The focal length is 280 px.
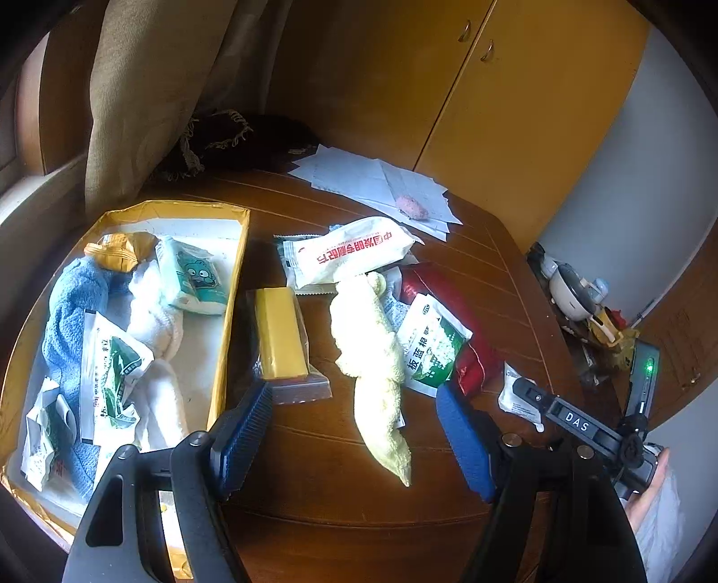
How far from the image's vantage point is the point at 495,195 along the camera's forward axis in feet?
2.061

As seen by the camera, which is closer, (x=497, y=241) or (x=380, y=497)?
(x=380, y=497)

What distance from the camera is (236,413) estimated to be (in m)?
0.091

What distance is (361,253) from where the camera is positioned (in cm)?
25.6

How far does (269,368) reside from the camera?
182 millimetres

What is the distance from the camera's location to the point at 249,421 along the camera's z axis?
0.294 feet

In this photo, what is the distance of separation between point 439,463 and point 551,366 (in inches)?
10.51

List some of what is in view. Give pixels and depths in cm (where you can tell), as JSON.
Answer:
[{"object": "clear bag", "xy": [281, 332]}, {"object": "white cloth", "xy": [155, 314], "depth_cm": 14.8}, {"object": "blue towel", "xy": [67, 305]}, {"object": "long white packet", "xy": [355, 251], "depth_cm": 25.4}, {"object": "pale yellow cloth", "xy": [372, 354], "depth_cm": 19.8}, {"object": "tissue pack", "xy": [193, 278], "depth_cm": 19.4}]

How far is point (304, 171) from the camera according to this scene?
0.455 metres

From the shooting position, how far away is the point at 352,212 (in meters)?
0.402

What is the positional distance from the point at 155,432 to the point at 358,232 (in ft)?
0.755

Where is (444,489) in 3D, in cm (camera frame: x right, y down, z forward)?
(7.3, 14.6, 18.1)

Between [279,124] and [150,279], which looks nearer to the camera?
[150,279]

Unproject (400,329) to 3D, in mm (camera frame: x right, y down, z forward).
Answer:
(41, 19, 246)

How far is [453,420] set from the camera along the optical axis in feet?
0.310

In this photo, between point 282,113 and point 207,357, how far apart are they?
0.606m

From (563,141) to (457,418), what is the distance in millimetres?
788

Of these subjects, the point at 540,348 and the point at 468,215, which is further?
the point at 468,215
